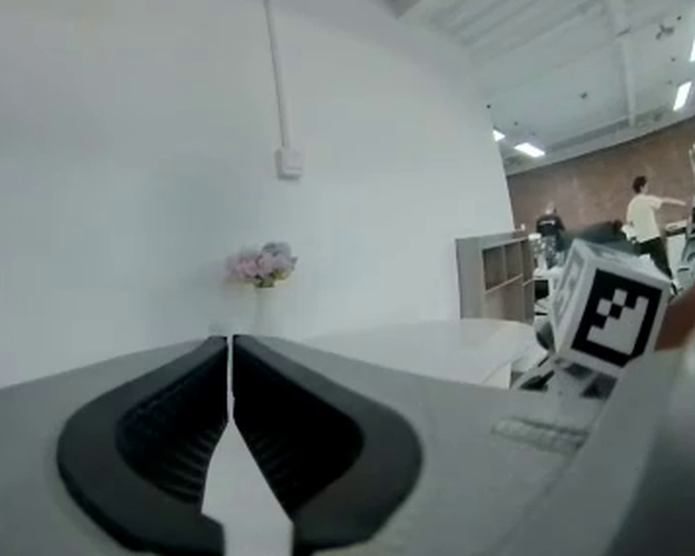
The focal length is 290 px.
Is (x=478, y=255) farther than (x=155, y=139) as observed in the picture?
Yes

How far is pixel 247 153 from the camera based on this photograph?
819mm

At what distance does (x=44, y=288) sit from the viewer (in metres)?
0.467

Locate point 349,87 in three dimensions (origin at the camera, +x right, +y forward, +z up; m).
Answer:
(0.058, 1.134, 0.804)

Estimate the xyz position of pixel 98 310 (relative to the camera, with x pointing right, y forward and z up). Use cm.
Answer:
(-57.9, 56.3, -11.8)

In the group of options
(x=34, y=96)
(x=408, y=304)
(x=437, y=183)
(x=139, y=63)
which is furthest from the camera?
(x=437, y=183)

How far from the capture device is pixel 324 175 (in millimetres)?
1025

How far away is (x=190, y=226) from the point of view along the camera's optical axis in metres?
0.711

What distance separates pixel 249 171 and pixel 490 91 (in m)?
3.408

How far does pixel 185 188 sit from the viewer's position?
69.1cm

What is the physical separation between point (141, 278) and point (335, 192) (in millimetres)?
718

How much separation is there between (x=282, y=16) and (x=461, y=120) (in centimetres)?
134.8

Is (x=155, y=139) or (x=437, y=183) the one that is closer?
(x=155, y=139)

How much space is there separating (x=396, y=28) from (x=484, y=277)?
59.08 inches

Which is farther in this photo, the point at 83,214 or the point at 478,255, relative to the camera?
the point at 478,255

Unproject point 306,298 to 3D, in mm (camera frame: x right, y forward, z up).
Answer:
(-129, 980, -68)

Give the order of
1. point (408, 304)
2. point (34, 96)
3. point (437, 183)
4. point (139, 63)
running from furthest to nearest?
1. point (437, 183)
2. point (408, 304)
3. point (139, 63)
4. point (34, 96)

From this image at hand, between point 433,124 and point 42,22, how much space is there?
1850 mm

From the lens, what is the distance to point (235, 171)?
794 millimetres

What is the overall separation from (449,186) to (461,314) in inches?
25.65

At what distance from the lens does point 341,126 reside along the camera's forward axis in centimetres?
109.4

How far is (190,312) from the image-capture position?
726mm

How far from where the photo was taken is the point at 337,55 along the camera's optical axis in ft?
3.617
